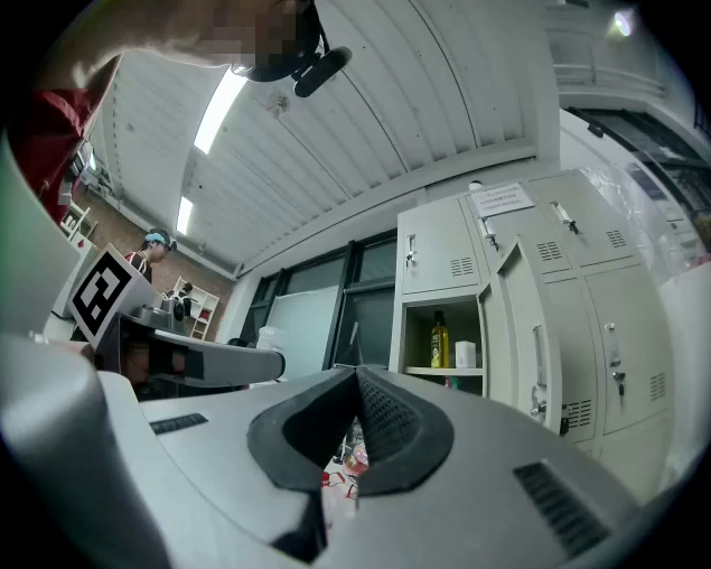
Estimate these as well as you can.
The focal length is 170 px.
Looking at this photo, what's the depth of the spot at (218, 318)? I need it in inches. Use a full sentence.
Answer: In this image, the depth of the spot at (218, 318) is roughly 136.4 inches.
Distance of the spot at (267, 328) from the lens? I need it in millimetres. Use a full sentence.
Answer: Relative to the camera, the spot at (267, 328) sits at a depth of 1471 millimetres.
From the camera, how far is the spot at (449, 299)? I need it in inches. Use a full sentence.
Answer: The range from the camera to the spot at (449, 299) is 19.4 inches.
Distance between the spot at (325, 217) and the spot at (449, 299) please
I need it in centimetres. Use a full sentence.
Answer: The estimated distance from the spot at (449, 299) to the spot at (325, 217) is 206.1 centimetres.
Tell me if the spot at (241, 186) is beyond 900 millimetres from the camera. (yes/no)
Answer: Yes.
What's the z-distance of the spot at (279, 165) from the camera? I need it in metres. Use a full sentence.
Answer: The spot at (279, 165) is at a depth of 1.603 metres.
